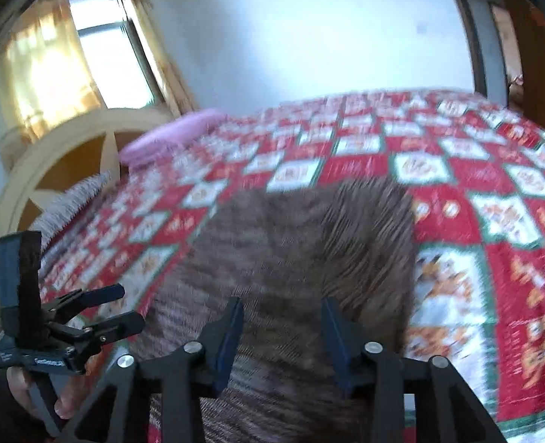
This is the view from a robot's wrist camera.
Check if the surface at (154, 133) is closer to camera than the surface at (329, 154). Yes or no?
No
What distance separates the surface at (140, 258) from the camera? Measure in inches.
Roughly 13.1 inches
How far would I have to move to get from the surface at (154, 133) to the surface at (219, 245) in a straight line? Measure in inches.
Roughly 47.3 inches
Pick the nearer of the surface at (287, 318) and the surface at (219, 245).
The surface at (287, 318)
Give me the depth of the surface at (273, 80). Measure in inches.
Roughly 70.5 inches
